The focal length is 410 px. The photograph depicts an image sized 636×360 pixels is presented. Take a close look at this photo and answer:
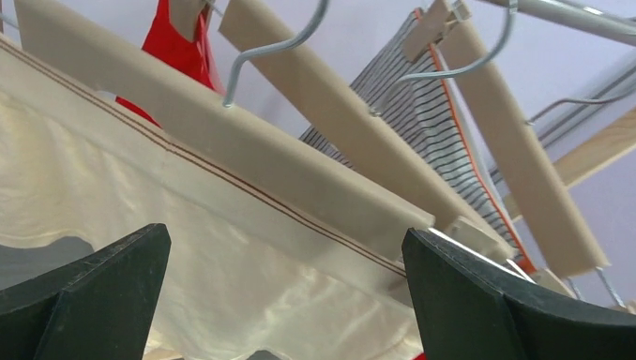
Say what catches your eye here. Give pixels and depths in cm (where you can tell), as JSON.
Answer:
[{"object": "metal rail", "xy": [550, 3], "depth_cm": 16.2}, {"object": "red underwear", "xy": [179, 50], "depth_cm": 24.5}, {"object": "cream underwear", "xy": [203, 270]}, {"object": "striped underwear", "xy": [428, 139], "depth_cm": 31.3}]

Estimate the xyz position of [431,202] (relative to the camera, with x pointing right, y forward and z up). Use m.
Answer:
(0.053, 0.195, -0.011)

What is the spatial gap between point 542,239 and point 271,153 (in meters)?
0.187

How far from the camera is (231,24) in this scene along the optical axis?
19.9 centimetres

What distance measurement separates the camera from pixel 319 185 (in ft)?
0.541

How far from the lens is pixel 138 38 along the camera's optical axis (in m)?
0.449

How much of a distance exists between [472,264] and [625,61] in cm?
82.4

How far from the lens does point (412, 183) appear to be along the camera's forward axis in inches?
7.78

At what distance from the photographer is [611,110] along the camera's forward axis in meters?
0.778

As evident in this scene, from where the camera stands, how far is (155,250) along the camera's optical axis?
0.130 m

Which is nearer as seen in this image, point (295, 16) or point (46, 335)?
point (46, 335)

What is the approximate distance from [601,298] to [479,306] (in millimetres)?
850

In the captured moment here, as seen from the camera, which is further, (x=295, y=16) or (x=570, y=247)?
(x=295, y=16)

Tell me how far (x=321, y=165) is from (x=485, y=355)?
0.300 feet

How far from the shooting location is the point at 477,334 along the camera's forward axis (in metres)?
0.093

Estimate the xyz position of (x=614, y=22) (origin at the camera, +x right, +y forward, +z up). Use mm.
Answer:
(133, 191, 71)

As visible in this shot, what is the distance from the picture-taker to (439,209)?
194mm

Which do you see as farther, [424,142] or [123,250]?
[424,142]
